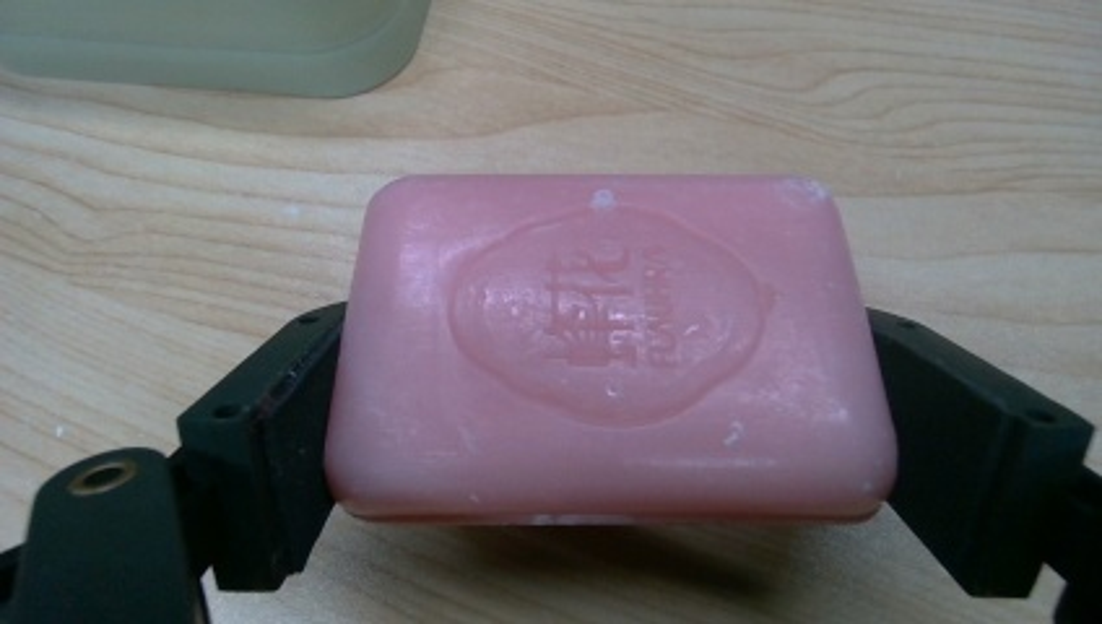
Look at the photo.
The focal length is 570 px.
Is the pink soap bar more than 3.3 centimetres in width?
yes

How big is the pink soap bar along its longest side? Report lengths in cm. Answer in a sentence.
From one end to the other, the pink soap bar is roughly 7.0 centimetres.

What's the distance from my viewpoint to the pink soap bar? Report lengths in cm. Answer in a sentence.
The range from the camera to the pink soap bar is 7.2 centimetres.

